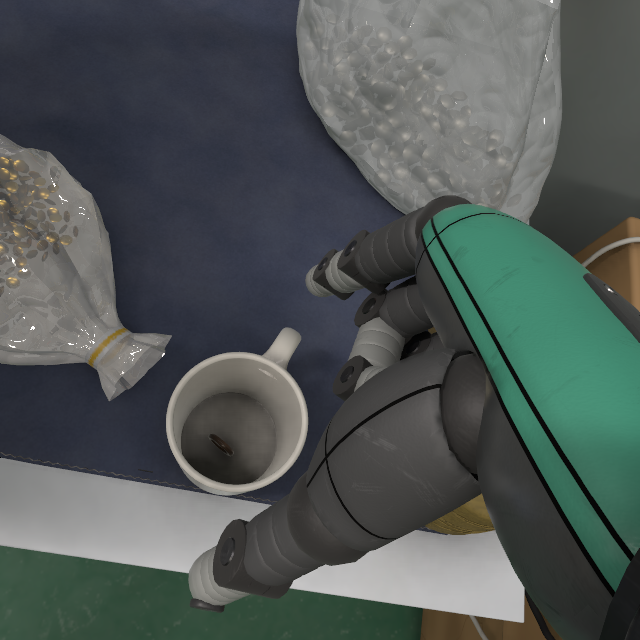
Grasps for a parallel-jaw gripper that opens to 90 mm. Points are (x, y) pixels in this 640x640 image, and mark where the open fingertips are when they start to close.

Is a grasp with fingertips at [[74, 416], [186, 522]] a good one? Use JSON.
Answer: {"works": false, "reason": "misses"}

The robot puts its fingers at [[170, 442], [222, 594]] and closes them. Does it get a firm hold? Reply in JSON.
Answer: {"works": false, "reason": "finger_hits_object"}

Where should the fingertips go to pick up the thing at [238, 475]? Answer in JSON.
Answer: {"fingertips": [[178, 403], [276, 481]]}

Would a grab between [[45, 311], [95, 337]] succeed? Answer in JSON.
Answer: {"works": false, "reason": "misses"}

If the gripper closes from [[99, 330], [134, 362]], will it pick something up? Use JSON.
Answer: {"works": true}

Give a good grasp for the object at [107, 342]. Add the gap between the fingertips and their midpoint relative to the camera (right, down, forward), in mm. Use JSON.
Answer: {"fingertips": [[94, 337], [128, 366]], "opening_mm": 33, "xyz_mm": [-150, 23, 397]}

